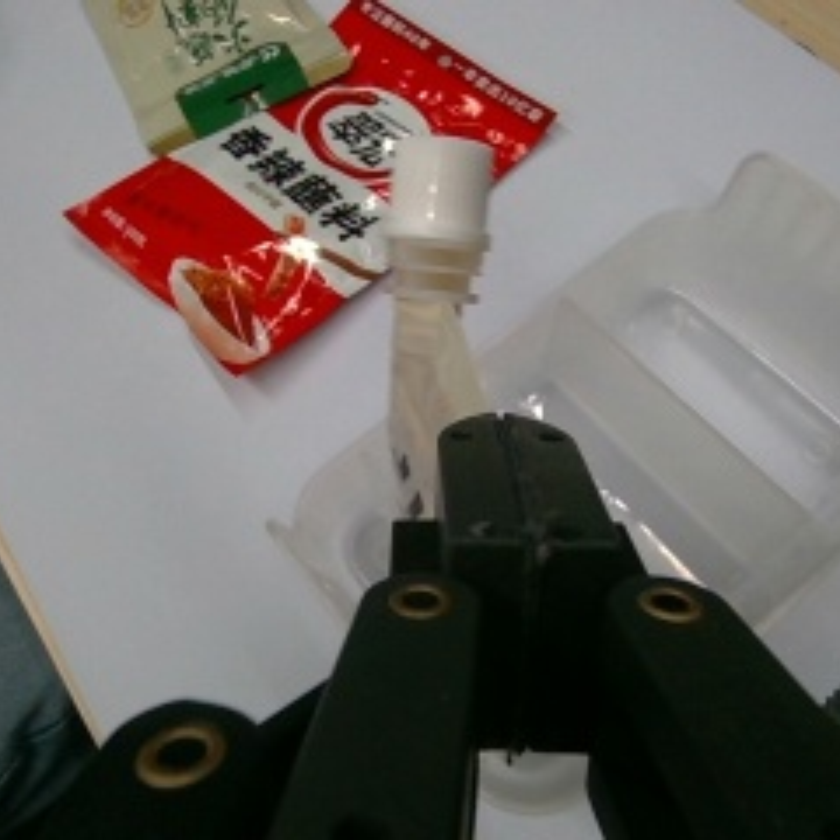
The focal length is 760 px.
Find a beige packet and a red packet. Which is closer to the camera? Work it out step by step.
Beige packet: pixel (215, 61), depth ≈ 46.4 cm
Red packet: pixel (239, 225), depth ≈ 39.1 cm
Compare the depths: 39.1 < 46.4
Closer to the camera: red packet
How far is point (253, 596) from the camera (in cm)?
32.8
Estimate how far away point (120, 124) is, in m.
0.454
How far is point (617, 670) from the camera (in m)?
0.069
